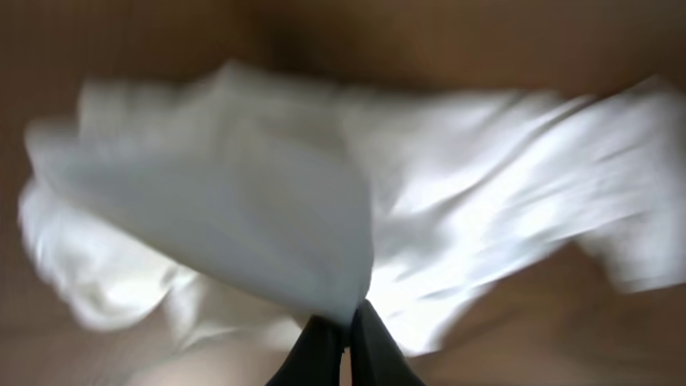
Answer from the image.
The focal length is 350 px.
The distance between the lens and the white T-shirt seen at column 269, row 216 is 22.4 cm.
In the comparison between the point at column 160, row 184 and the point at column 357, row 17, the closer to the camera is the point at column 160, row 184.
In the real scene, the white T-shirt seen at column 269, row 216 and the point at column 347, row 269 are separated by 6.5 cm, point to point.
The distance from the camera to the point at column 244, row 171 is 22.3 cm.
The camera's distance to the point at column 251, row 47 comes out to 23.8 cm.
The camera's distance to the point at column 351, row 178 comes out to 24.9 cm.
